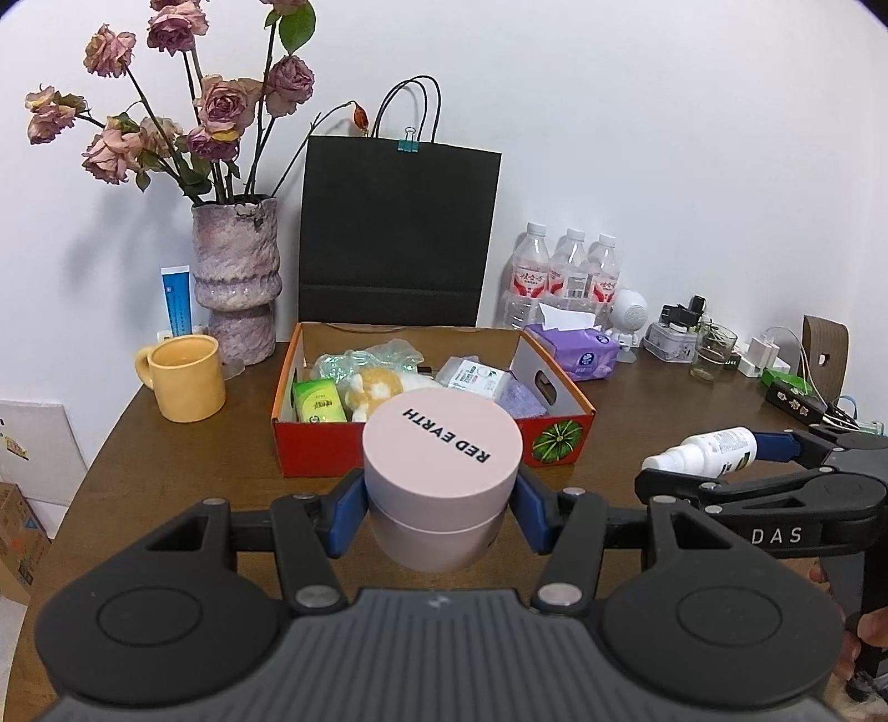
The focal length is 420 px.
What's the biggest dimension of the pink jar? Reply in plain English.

It measures roughly 3in.

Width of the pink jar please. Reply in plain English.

About 2in.

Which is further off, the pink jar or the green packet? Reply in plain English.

the green packet

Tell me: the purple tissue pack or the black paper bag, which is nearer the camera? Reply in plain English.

That would be the black paper bag.

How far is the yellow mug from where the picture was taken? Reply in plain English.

Estimated at 16in.

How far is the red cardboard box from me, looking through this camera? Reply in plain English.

The camera is 15in from the red cardboard box.

